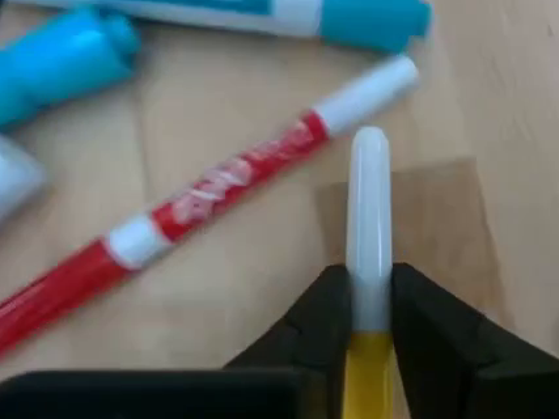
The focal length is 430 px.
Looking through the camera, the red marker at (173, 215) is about 10.7 cm away.
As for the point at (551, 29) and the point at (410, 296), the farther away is the point at (551, 29).
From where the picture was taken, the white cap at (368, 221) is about 10.1 cm away.
